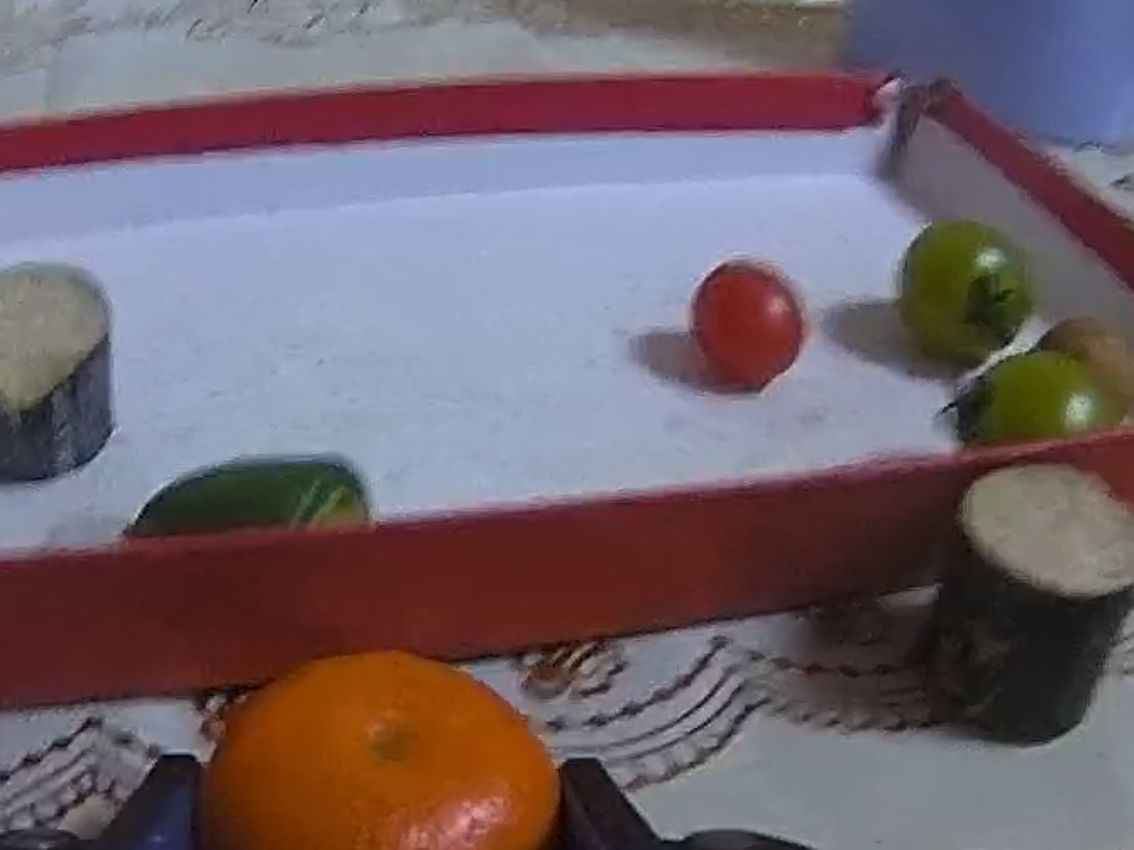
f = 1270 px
1. In the wrist camera image, does the red tray @ (442, 281) need to be moved right or left to be at the small red cherry tomato @ (743, 312)?
Right.
2. To put the small red cherry tomato @ (743, 312) where the shallow red-rimmed cardboard tray @ (29, 625) is, should it go right or left in the photo?
Left.
3. Judging by the image, which way, down or up, should the small red cherry tomato @ (743, 312) go to reach the shallow red-rimmed cardboard tray @ (29, 625)?
Down.
